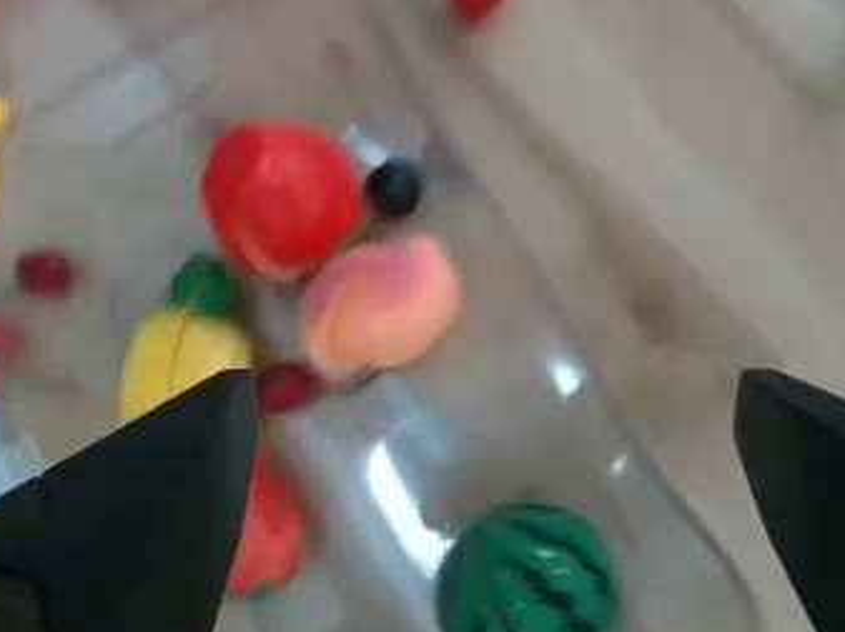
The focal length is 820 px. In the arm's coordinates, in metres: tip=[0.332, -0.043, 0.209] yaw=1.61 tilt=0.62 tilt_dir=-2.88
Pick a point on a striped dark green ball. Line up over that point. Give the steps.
Striped dark green ball: pixel (527, 595)
Spot straight below the gripper: (557, 446)
Gap right in the image ≈ -0.010 m
Gap up in the image ≈ -0.047 m
Image right, in the arm's axes = (cos(yaw), sin(yaw)) = (cos(1.61), sin(1.61)) = (-0.039, 0.999)
Image up, in the arm's axes = (-sin(yaw), cos(yaw)) = (-0.999, -0.039)
Move = gap right × image right + gap up × image up = -0.010 × (-0.039, 0.999) + (-0.047) × (-0.999, -0.039) = (0.047, -0.008) m
New position = tip + move = (0.332, -0.043) + (0.047, -0.008) = (0.379, -0.051) m
Length of the move = √(0.047² + (-0.008)²) = 0.048 m
Lined up before moving (within 0.02 m)? 0.048 ≥ 0.02, so no
